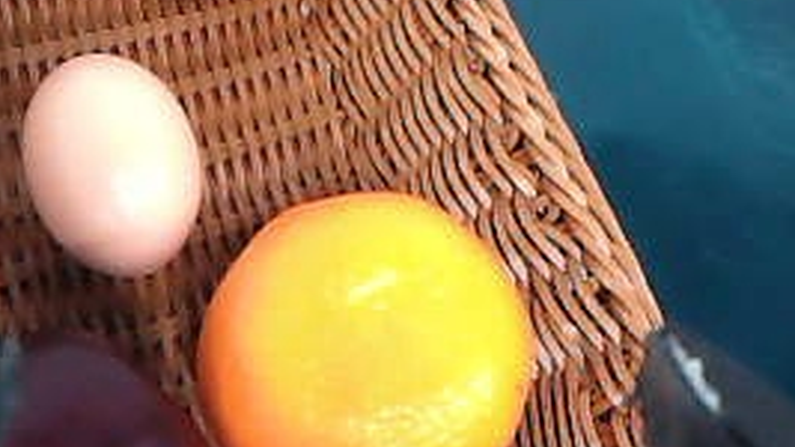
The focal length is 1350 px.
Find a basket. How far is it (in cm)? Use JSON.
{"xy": [364, 64], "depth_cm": 38.8}
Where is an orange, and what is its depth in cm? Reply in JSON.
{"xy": [364, 362], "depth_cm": 29.3}
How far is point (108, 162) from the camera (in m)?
0.330
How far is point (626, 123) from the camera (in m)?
0.415
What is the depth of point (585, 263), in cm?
32.7
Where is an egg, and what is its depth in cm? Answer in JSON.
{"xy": [111, 159], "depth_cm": 33.0}
